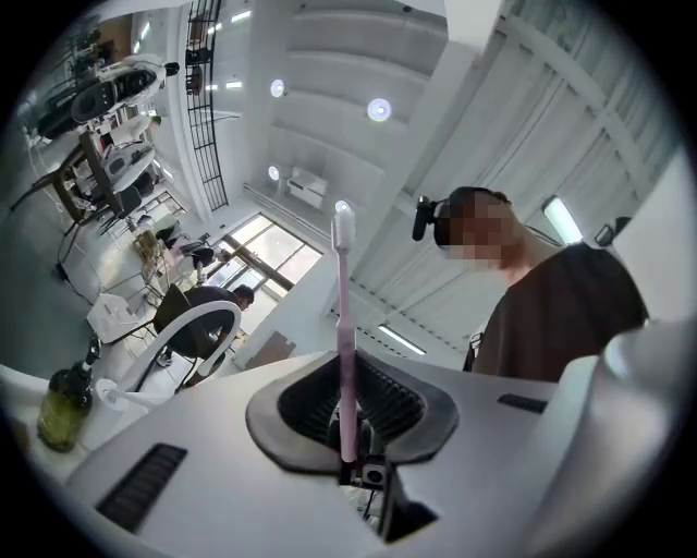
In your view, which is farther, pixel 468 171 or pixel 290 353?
pixel 290 353

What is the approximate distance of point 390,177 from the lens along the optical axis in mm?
1345

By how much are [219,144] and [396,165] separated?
6367 millimetres

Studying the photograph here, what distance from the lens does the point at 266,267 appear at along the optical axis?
5.149 metres

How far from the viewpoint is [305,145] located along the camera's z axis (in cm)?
491.8

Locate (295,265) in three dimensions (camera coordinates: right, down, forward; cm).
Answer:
(-171.7, -26.3, 551.1)

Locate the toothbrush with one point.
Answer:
(345,328)

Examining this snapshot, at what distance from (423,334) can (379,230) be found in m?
2.563

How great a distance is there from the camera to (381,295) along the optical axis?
307.6 centimetres

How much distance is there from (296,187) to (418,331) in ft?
17.665

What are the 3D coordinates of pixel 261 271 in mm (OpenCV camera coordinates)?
(-2766, -35, 5091)

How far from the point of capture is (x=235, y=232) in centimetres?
536.4

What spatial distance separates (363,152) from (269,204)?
3.937 meters

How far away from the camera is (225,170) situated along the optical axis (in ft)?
15.387

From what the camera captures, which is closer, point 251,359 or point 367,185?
point 251,359

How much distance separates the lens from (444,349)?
336.9cm

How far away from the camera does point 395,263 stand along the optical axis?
2.363m

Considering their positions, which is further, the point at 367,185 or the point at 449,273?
the point at 367,185
